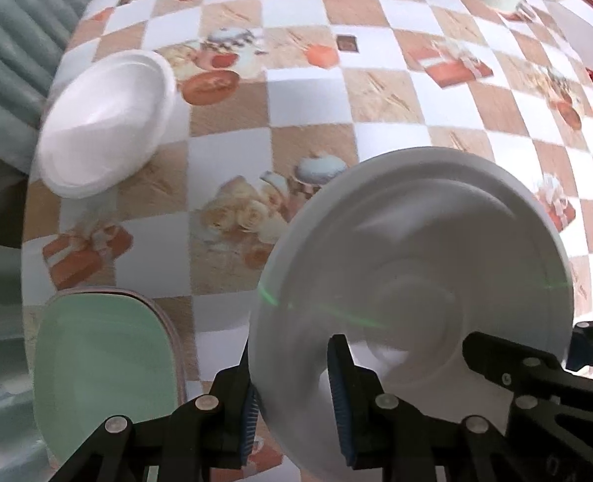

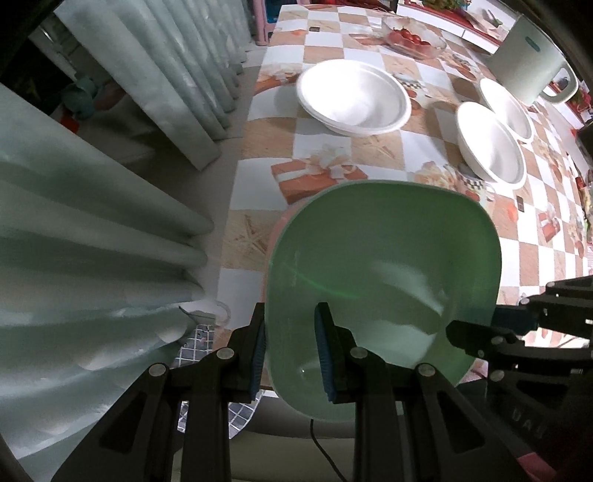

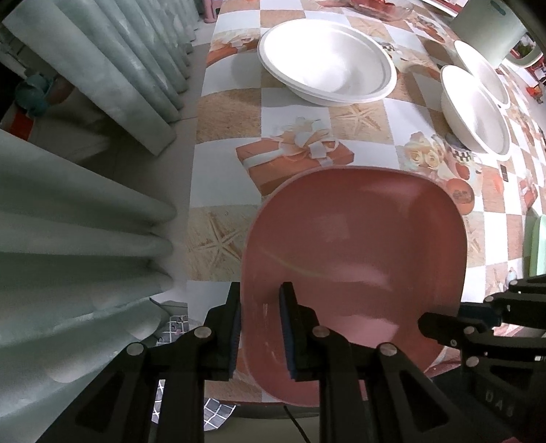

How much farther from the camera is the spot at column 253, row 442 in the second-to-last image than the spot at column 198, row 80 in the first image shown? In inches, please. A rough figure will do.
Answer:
12 inches
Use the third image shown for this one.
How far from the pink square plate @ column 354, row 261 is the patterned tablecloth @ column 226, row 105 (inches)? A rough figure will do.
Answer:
approximately 7 inches
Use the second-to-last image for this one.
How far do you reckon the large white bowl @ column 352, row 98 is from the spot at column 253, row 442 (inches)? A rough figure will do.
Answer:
approximately 34 inches
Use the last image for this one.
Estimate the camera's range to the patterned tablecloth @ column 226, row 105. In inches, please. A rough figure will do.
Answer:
approximately 8 inches
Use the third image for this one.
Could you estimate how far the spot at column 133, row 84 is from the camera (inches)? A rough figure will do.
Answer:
approximately 19 inches
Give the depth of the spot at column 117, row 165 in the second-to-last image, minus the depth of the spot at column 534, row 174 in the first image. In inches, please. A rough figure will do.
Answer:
4 inches
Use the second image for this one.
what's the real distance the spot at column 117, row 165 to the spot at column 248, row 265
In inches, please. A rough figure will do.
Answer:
approximately 14 inches
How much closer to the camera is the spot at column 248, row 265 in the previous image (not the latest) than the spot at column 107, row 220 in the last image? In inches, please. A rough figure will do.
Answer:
9 inches
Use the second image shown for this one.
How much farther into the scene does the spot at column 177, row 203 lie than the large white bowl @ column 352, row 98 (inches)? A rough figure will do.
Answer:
approximately 14 inches
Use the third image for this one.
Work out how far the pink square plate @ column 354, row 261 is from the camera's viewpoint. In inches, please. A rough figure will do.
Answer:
approximately 6 inches
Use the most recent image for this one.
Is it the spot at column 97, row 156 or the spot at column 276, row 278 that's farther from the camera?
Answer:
the spot at column 97, row 156
